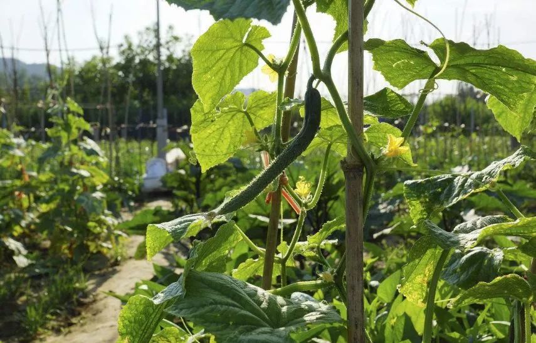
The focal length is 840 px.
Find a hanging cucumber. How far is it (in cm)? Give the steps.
Pixel: (283, 156)
Edges: (224, 214), (320, 93)
Size in pixels = √((320 − 224)² + (214 − 93)²) = 154 px
Actual size ≈ 25.0 cm
Distance = focal length × actual size / size in pixels = 840 × 25.0 / 154 = 136.4 cm
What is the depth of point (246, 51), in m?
1.727
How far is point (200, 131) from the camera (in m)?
1.846
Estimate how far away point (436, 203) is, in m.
1.646
